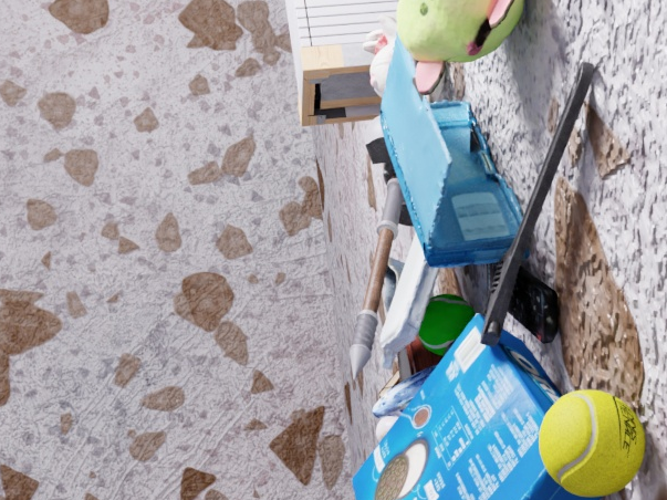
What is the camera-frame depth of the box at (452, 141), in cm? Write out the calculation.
Opposite edges: (395, 41), (493, 264)
Physical span across the line of sight ≈ 21.2 cm
Apparent span = √((493 − 395)² + (264 − 41)²) = 244 px
Focal length ≈ 1010 px
Distance = focal length × physical span / apparent span = 1010 × 21.2 / 244 = 87.8 cm
